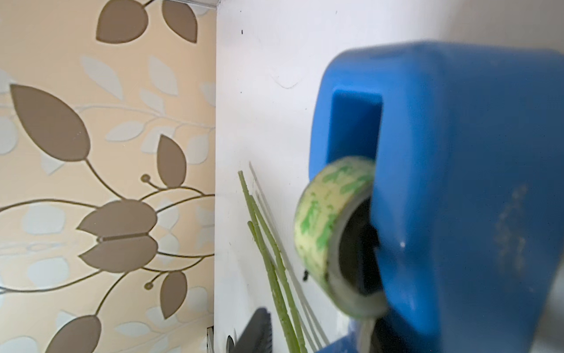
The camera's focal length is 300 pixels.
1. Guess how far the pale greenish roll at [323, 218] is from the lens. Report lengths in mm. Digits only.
69
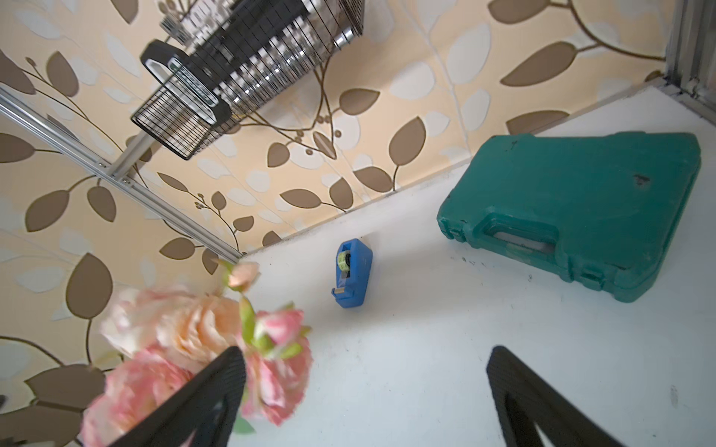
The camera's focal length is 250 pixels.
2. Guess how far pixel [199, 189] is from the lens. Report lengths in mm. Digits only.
744
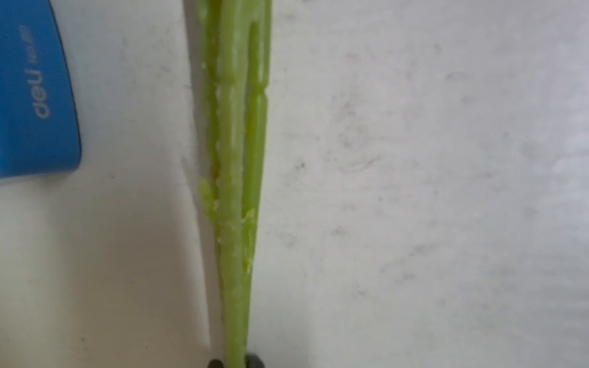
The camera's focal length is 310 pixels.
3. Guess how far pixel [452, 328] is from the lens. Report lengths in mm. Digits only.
81
